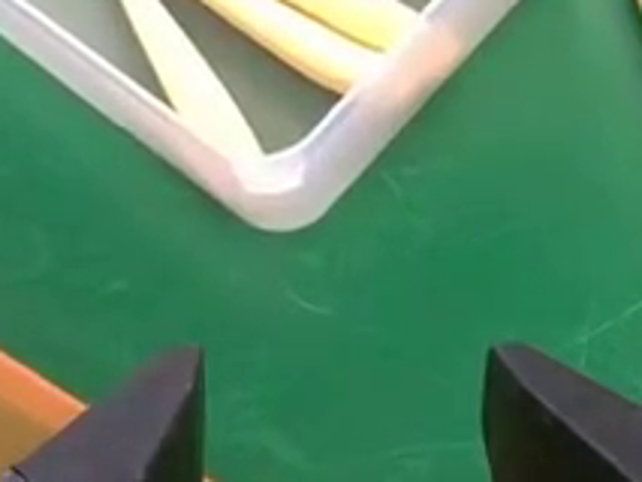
Input: How far does the spot at pixel <137, 323> lie from the point of view of this shot? (Unit: mm) Digits only.
Output: 320
Input: How far does the spot at pixel <333, 64> lie from the point of view of this shot? (Unit: mm) Digits only.
Output: 341
Input: How far does the spot at pixel <278, 10> lie from the point of view of this shot? (Unit: mm) Digits only.
Output: 352
Input: How far does the spot at pixel <245, 191> lie from the point of view of this shot? (Unit: mm) Digits only.
Output: 295
Input: How far does the spot at pixel <28, 179> lie from the point of view of this shot? (Unit: mm) Digits only.
Output: 346
Input: How far does the spot at pixel <230, 79> lie from the point of view of this shot? (Unit: mm) Digits only.
Output: 354
Input: Looking at this photo, what's the depth of the spot at pixel <131, 465>? (Unit: mm) Digits only.
Output: 74
Input: How distant is the spot at pixel <131, 465> from the spot at pixel <230, 79>? (Unit: mm) Digits only.
Output: 290
